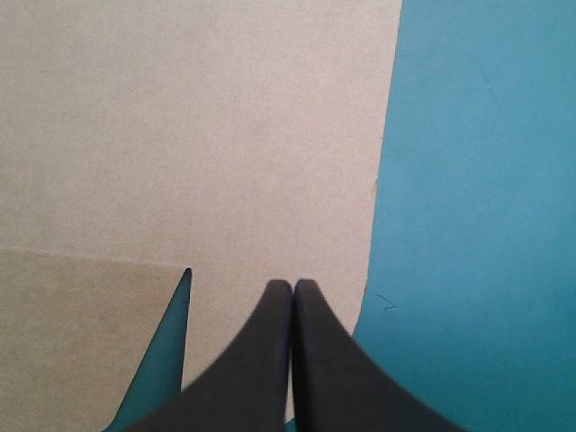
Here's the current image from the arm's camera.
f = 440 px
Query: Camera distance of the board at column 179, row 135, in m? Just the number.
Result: 0.245
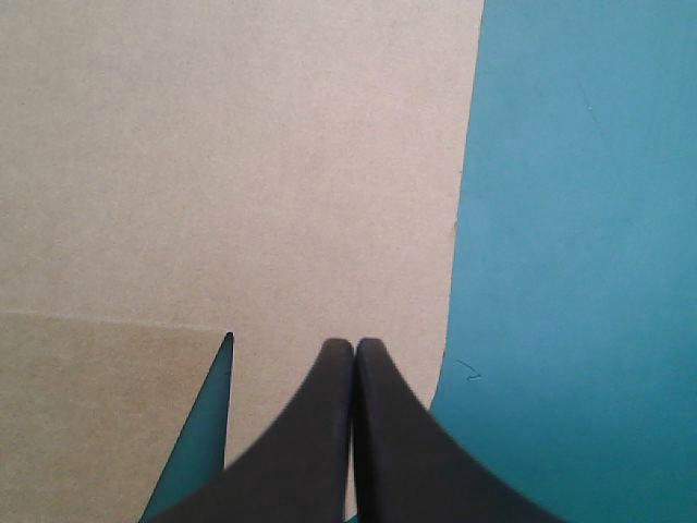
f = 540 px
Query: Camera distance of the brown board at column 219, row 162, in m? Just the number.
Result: 0.247
